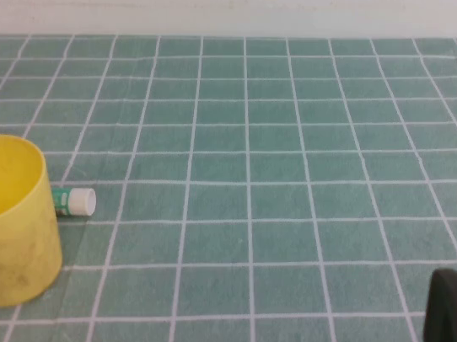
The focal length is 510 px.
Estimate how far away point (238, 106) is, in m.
0.504
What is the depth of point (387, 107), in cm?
51.0
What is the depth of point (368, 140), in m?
0.467
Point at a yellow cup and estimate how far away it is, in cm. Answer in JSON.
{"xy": [26, 237], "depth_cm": 28.8}
